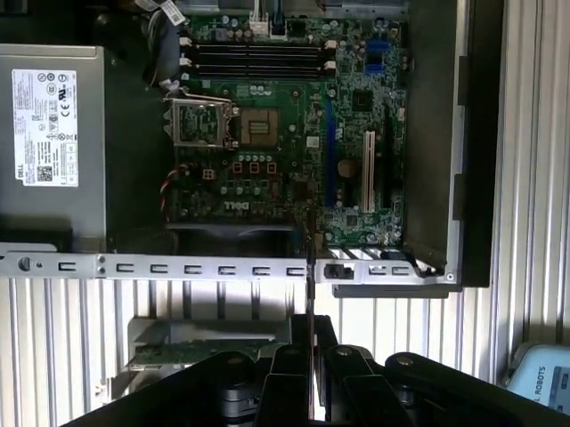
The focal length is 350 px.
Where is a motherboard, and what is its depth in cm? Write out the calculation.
Location: (288, 119)
Opposite edges: (168, 125), (404, 135)
Size in pixels = sqrt((404 - 168)^2 + (135 - 125)^2) = 236 px
Physical size: about 24.8 cm
Distance from the camera = focal length * physical size / size in pixels = 350 * 24.8 / 236 = 36.8 cm
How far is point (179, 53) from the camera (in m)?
0.360
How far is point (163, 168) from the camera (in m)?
0.355
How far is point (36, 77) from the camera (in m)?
0.236
